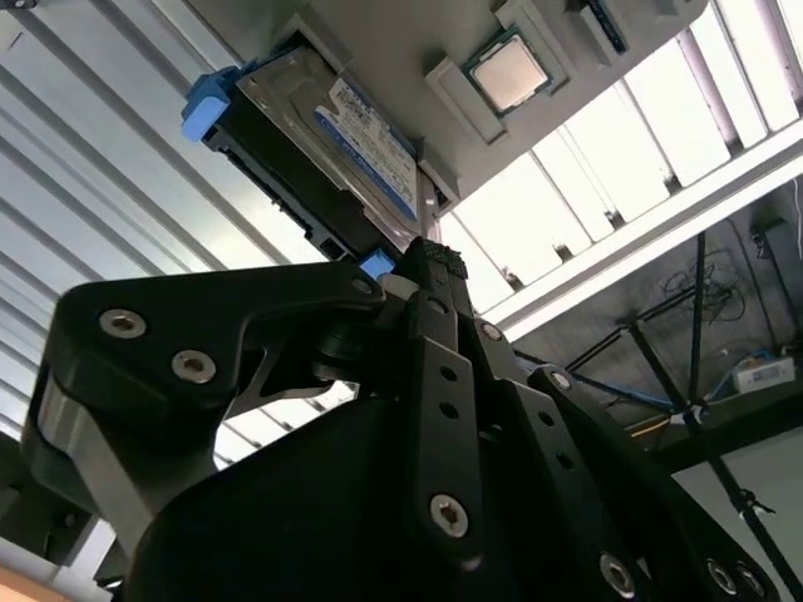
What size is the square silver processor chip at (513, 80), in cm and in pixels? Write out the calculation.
Real span ≈ 3.3 cm
Edge pixels: (491, 49), (528, 99)
Span in pixels = √((528 - 491)² + (99 - 49)²) = 62 px
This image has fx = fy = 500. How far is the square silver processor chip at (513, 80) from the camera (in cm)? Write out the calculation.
Distance from the camera = focal length · real span / span in pixels = 500 · 3.3 / 62 = 26.6 cm
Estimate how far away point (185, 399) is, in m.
0.067
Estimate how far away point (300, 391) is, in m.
0.109
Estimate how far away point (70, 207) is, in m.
0.339
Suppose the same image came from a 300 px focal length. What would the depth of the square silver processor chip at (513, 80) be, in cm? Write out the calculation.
Distance from the camera = focal length · real span / span in pixels = 300 · 3.3 / 62 = 16.0 cm
